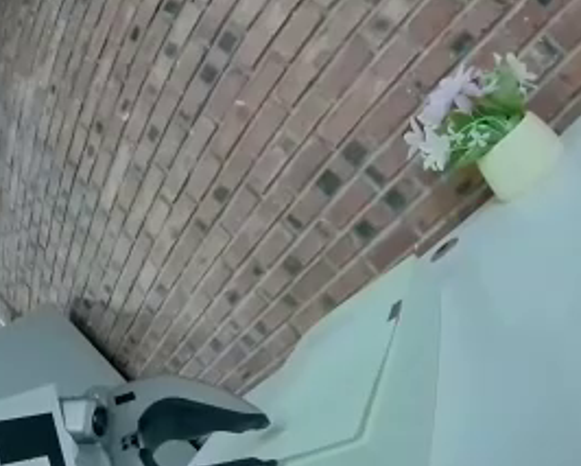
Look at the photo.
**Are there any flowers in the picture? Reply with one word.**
Yes

**Along the viewing direction, how far away is point (184, 285)? In millimeters, please.**
Roughly 893 mm.

**Is point (84, 327) located more distant from the camera compared to point (33, 366)? Write 1 for yes and 0 for no.**
1

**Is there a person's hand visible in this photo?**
No, there is no person's hand in view.

**Find the distance between point (162, 318) and the camera. In millimeters, please.**
Roughly 961 mm.

**am i right that point (112, 187) is further from camera than the brick wall seen at (271, 51)
Write 1 for yes and 0 for no.**
1

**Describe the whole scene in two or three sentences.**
The view is tilted, with a reddish-brown brick wall filling much of the background. A pale yellow pot of purple and white flowers sits on a light-coloured surface at the right. Dark gripper fingers and part of a grey device appear at the lower left, next to a pale panel-like object.

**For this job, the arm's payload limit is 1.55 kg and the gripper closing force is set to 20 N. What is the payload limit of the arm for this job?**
The arm's payload limit is 1.55 kg.

